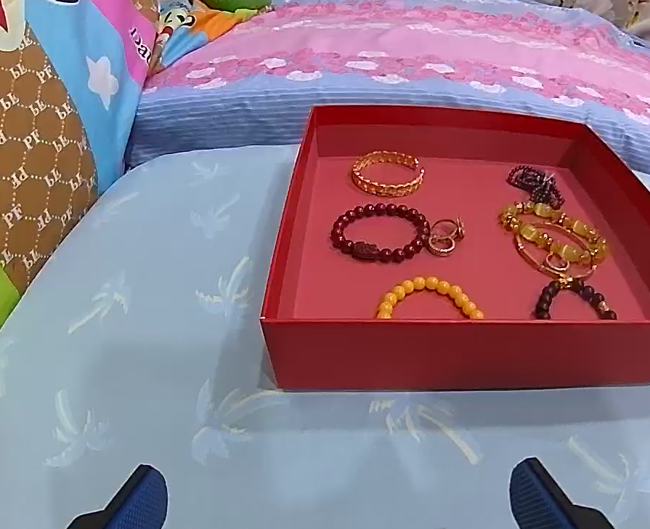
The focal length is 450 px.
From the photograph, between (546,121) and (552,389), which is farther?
(546,121)

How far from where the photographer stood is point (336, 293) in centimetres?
25.1

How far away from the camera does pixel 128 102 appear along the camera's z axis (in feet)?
1.43

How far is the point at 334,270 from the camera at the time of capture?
0.27 m

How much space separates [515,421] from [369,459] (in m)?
0.07

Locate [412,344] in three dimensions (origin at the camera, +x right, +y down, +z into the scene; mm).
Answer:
(35, 31, 174)

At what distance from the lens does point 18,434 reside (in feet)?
0.61

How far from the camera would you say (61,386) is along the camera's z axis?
0.21 meters

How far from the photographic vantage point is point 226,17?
0.73 metres

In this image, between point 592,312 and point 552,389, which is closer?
point 552,389

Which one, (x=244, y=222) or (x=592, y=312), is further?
(x=244, y=222)

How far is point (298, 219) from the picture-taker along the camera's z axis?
0.27 metres

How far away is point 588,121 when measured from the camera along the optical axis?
392 millimetres

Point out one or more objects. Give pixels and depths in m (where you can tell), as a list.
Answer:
- dark brown bead bracelet (574, 296)
- orange bead bracelet (431, 294)
- pale blue round table (335, 483): 0.167 m
- dark red bead bracelet (380, 235)
- gold bangle (387, 173)
- red tray (494, 351): 0.174 m

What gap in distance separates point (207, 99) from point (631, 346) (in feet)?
1.43

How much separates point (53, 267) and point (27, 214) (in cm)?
4.8

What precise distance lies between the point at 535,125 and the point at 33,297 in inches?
16.39

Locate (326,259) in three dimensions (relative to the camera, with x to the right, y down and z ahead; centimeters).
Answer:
(0.1, -0.3, 27.3)
